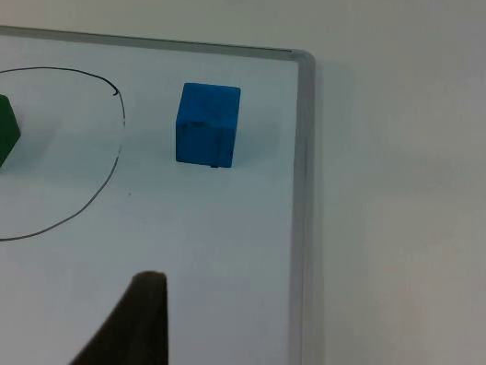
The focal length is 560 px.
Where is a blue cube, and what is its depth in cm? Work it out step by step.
Location: (209, 124)
Edge pixels: (201, 164), (211, 85)
Size in pixels = sqrt((211 - 201)**2 + (164 - 85)**2) = 80 px
Actual size ~ 6.8 cm
Depth = focal length * actual size / size in pixels = 560 * 6.8 / 80 = 47.6 cm
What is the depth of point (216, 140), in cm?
46.3
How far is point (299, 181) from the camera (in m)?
0.48
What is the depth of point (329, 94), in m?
0.56
